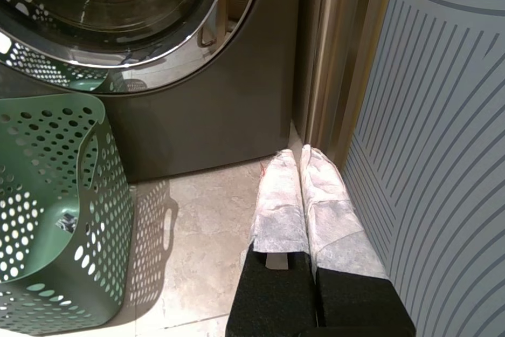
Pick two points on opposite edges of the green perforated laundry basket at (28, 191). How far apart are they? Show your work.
True size ~ 43.0 cm
Edges: (28, 98), (28, 333)
Size in the image = 333 - 98 = 235 px
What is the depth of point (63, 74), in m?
0.617
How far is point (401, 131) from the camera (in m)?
0.312
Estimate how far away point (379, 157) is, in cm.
36.0
